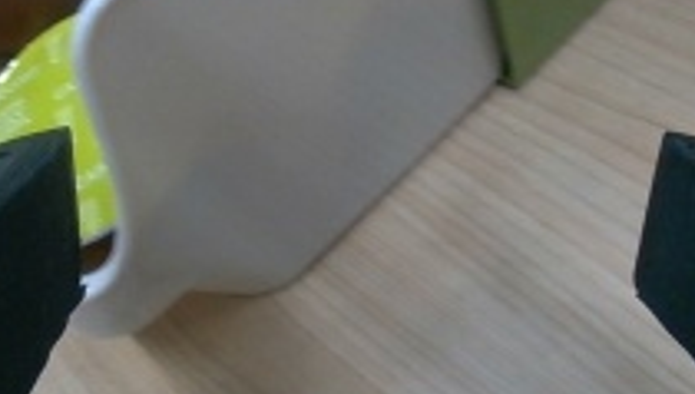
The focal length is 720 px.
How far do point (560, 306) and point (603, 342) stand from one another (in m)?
0.013

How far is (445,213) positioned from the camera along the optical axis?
203 mm

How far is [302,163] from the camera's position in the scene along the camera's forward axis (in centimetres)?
15.6

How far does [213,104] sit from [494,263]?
101 mm

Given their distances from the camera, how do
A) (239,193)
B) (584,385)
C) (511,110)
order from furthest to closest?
(511,110)
(584,385)
(239,193)

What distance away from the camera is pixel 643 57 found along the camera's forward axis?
235 millimetres

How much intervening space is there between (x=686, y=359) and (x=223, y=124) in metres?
0.124

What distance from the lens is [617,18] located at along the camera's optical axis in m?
0.247

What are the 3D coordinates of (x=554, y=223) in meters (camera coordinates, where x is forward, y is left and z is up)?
(0.200, -0.055, -0.007)

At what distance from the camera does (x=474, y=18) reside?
18.2cm

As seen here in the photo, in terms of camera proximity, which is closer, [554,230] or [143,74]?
[143,74]

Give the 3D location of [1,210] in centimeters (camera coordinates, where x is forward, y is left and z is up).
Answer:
(7.1, 3.6, -0.1)

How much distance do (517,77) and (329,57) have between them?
98 mm

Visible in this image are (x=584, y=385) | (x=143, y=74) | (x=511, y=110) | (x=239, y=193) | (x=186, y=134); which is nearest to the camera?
(x=143, y=74)

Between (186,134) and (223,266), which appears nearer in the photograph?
(186,134)

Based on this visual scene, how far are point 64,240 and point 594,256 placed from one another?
5.74 inches

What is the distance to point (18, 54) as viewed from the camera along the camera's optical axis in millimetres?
150

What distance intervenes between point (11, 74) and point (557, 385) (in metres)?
0.139

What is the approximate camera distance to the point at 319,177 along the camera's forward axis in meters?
0.165

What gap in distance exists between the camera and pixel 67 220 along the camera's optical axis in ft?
0.287

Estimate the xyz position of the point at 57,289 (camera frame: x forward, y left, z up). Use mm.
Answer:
(86, 35, -11)

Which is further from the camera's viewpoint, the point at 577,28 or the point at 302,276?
the point at 577,28

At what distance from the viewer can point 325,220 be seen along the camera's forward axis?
0.597 feet
